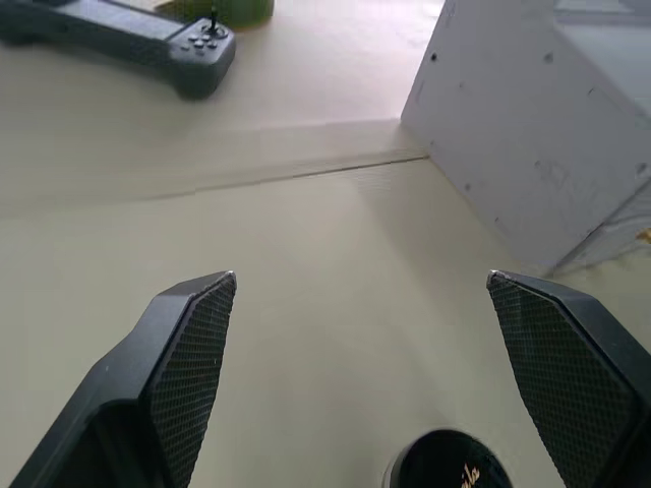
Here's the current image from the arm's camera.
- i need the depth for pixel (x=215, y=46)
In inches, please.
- About 12.9 inches.
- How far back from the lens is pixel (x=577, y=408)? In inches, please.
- About 2.6 inches.
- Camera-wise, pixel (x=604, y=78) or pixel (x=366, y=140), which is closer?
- Pixel (x=604, y=78).
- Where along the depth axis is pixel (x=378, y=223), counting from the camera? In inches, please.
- About 11.3 inches.
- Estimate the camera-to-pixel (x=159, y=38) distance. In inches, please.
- About 12.5 inches.
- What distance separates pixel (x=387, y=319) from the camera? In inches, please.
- About 9.2 inches.
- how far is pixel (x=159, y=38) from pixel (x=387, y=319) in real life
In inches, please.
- About 11.0 inches.
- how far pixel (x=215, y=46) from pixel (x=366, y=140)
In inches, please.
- About 5.8 inches.
